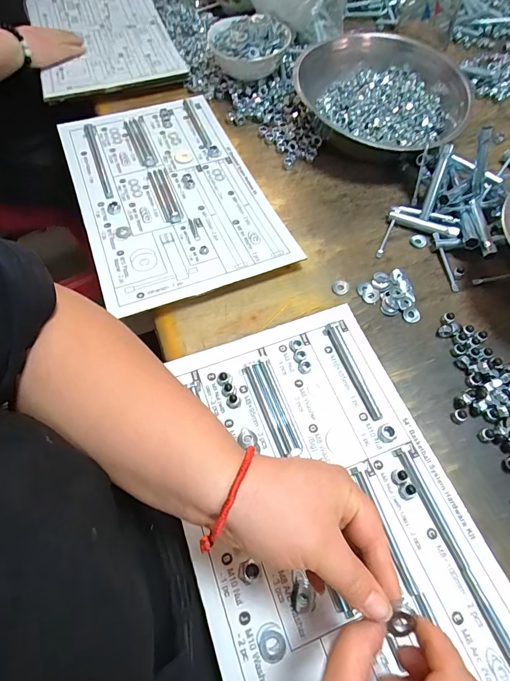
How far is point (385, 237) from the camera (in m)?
0.486
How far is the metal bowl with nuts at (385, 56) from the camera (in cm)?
58.4
